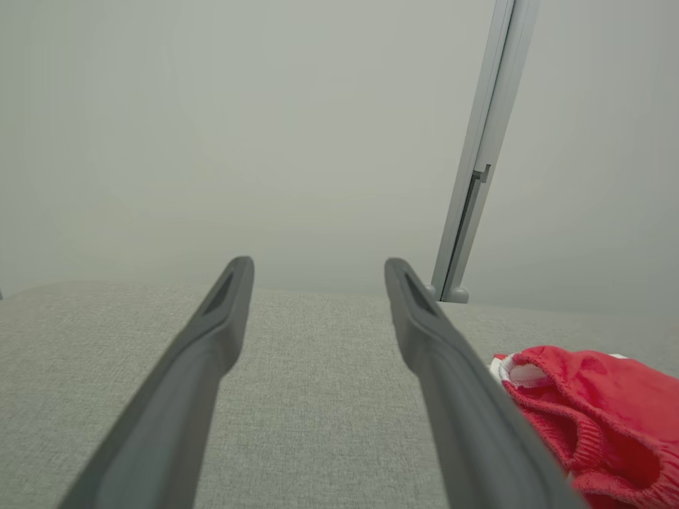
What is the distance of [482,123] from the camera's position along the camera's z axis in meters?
0.624

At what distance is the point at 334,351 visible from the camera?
33.1 cm

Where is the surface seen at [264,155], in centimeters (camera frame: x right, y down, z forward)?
(-14.0, -18.6, 63.8)

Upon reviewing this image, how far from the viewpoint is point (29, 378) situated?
26.5 cm

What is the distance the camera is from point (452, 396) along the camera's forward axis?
0.217ft

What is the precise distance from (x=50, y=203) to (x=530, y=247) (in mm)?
988

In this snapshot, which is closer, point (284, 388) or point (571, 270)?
point (284, 388)

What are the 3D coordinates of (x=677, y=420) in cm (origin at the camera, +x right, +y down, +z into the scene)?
(21.6, 10.6, 21.9)

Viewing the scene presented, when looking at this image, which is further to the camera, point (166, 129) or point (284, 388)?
point (166, 129)

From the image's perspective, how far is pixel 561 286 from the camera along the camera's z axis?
0.756m

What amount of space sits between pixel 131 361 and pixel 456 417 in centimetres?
31.2

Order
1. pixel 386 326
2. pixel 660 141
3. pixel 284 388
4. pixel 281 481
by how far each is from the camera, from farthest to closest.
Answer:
pixel 660 141 > pixel 386 326 > pixel 284 388 > pixel 281 481

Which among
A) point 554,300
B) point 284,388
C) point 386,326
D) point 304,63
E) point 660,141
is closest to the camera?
point 284,388

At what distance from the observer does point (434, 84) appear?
23.29 inches

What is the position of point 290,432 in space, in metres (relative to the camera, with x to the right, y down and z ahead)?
(-0.035, 0.125, 0.244)

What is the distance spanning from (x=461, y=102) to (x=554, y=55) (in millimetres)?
168

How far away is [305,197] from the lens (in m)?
0.672

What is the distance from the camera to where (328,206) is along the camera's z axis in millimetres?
681

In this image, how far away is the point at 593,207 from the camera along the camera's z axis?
0.683 meters

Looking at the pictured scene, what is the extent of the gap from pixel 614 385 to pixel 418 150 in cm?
48.8

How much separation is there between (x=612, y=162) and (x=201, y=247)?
2.695ft

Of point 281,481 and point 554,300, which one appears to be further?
point 554,300

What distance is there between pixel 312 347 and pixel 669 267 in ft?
2.746
